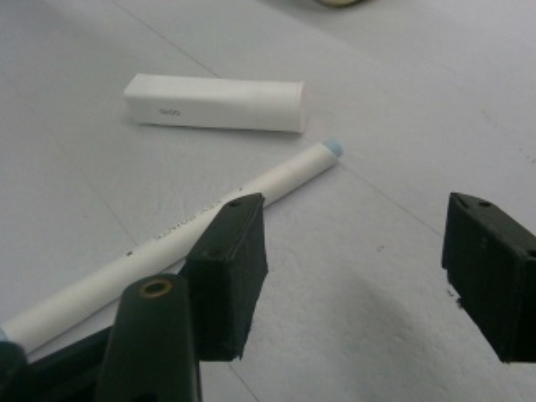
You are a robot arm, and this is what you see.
**For grasp planning: is the width of the white eraser more than 10 millimeters? (yes/no)**
Yes.

**the move from the white eraser seen at column 171, row 101 to the thin white tube seen at column 84, row 297 in camera left/right, up/down, forward/back?**
Left 10 millimeters; down 82 millimeters; back 49 millimeters.

